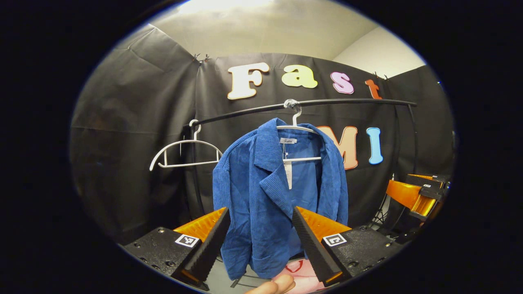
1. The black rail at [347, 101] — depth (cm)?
The camera is 28 centimeters from the black rail at [347, 101].
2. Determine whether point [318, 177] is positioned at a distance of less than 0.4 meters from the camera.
Yes.
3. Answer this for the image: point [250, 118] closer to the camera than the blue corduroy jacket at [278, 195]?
No.
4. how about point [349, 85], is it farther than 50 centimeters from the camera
Yes.
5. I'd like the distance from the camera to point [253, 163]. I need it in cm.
Point [253, 163] sits about 26 centimeters away.
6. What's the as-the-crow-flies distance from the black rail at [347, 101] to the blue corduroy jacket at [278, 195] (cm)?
They're about 33 centimeters apart.
